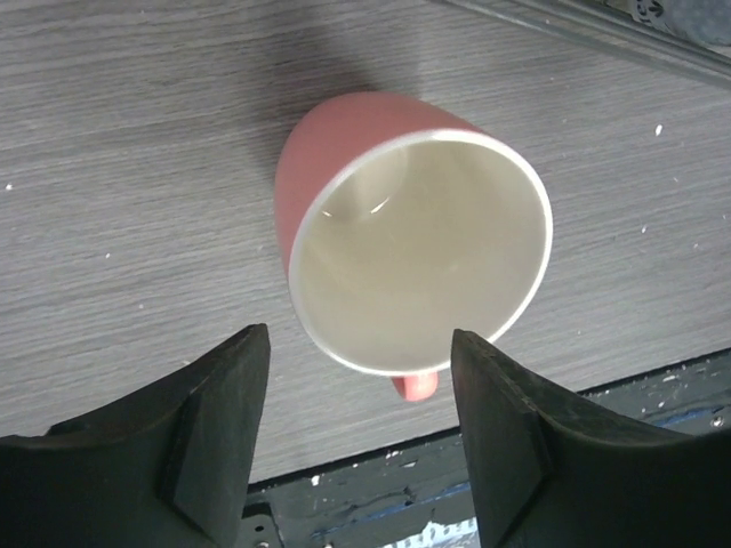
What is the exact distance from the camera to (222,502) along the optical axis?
101 millimetres

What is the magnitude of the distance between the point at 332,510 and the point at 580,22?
33.8 cm

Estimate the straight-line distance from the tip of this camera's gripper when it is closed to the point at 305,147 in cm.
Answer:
6.4

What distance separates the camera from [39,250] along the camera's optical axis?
21.3cm

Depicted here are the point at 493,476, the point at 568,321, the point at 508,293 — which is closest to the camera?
the point at 493,476

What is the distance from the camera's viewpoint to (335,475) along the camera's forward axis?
33.7 cm

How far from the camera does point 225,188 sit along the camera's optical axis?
222 mm

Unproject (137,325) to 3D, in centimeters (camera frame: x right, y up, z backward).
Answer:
(-11.3, -2.6, -24.4)

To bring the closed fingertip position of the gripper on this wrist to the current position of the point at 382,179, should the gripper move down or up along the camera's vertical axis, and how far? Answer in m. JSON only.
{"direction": "up", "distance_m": 0.064}

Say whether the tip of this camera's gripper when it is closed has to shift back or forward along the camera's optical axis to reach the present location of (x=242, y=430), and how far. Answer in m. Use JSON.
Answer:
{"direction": "back", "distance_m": 0.033}

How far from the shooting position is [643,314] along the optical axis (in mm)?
340

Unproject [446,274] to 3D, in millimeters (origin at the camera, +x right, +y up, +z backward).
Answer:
(31, 0, -189)

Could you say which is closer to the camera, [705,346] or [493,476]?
[493,476]

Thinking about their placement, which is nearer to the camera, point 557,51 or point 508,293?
point 508,293

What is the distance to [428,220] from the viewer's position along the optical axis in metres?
0.215

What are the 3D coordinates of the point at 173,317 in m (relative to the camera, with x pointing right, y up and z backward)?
(-0.096, -0.022, -0.247)

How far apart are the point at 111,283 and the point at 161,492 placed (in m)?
0.183

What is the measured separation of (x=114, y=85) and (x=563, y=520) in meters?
0.205

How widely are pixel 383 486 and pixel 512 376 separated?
0.947 feet

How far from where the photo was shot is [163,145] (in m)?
0.206

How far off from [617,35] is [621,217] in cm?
10.4

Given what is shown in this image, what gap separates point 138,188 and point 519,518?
0.641ft

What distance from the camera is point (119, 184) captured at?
209 millimetres

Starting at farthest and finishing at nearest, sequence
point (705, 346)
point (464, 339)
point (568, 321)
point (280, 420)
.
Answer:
1. point (705, 346)
2. point (568, 321)
3. point (280, 420)
4. point (464, 339)

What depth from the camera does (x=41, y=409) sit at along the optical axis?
0.830 feet

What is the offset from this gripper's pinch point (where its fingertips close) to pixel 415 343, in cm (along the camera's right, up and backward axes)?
(2.0, -0.5, -2.1)

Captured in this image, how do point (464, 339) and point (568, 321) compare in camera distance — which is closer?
point (464, 339)
